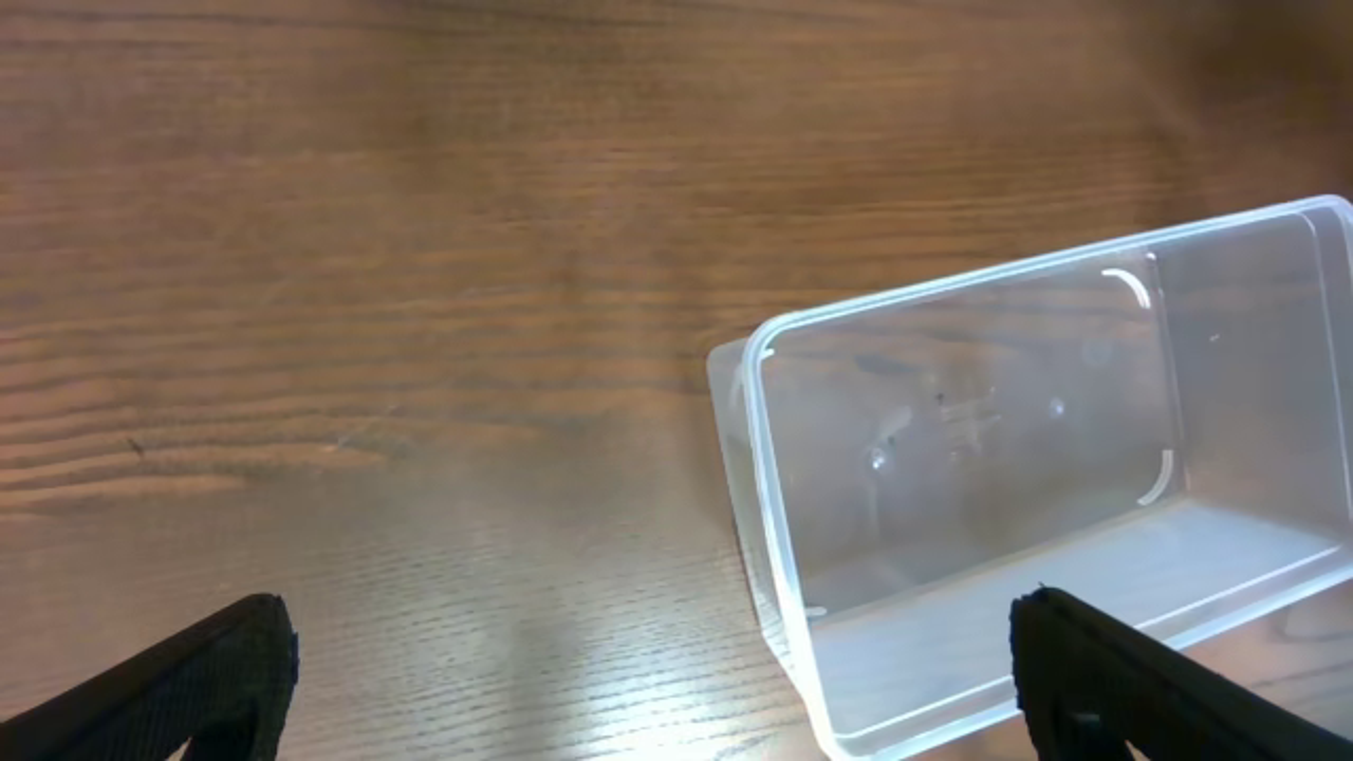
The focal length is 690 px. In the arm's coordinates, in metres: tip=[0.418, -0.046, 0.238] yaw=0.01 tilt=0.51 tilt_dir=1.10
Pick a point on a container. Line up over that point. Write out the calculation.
Container: at (1053, 421)
Spot straight below the gripper: (551, 448)
Error right in the picture ≈ 0.291 m
Error up in the picture ≈ 0.010 m
Picture right, in the arm's axes = (cos(yaw), sin(yaw)) = (cos(0.01), sin(0.01)) = (1.000, 0.010)
Picture up, in the arm's axes = (-sin(yaw), cos(yaw)) = (-0.010, 1.000)
Move = error right × picture right + error up × picture up = 0.291 × (1.000, 0.010) + 0.010 × (-0.010, 1.000) = (0.291, 0.013) m
New position = tip + move = (0.418, -0.046) + (0.291, 0.013) = (0.709, -0.033) m
Length of the move = √(0.291² + 0.013²) = 0.291 m
Already lined up (within 0.02 m)? 0.291 ≥ 0.02, so no
